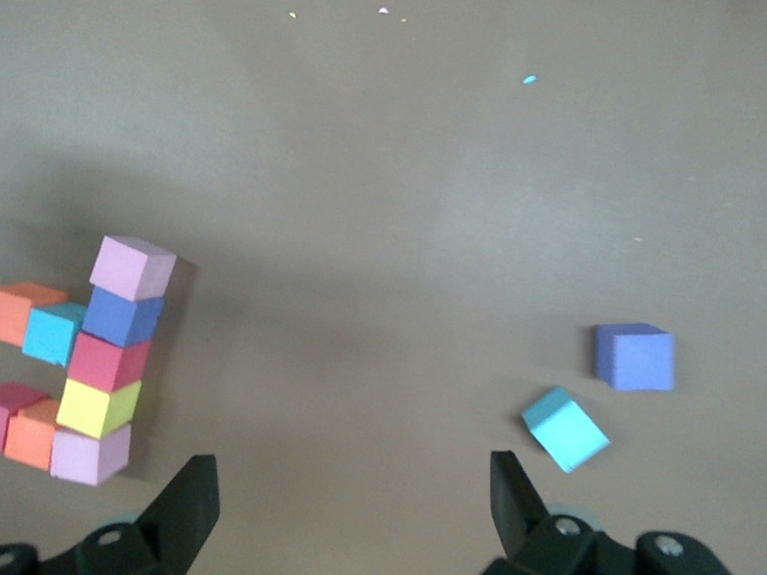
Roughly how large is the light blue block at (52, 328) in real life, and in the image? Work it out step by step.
Physical size ≈ 6.9 cm
Opposite edges: (42, 359), (61, 305)
Size in pixels = √((61 - 42)² + (359 - 305)²) = 57 px
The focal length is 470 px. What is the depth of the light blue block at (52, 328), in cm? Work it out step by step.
Distance = focal length · physical size / size in pixels = 470 · 6.9 / 57 = 56.9 cm
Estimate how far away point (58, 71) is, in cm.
59.2
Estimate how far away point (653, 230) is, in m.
0.531
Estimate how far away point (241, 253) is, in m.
0.587
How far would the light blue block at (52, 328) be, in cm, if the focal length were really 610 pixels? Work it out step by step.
Distance = focal length · physical size / size in pixels = 610 · 6.9 / 57 = 73.8 cm
